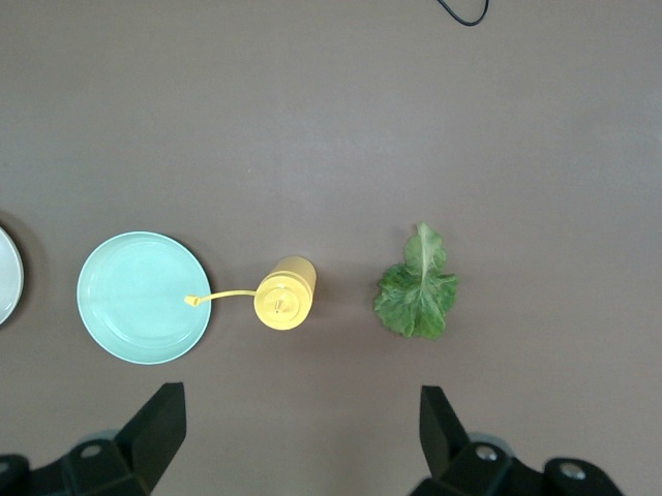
If someone said the green lettuce leaf is to the right of the yellow squeeze bottle @ <284, 295> in this photo, would they be wrong? Return JSON.
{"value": "no"}

A tray lid slides in from the camera's right side. Which is hidden last: the yellow squeeze bottle @ <284, 295> or the green lettuce leaf? Return JSON.
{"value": "the yellow squeeze bottle"}

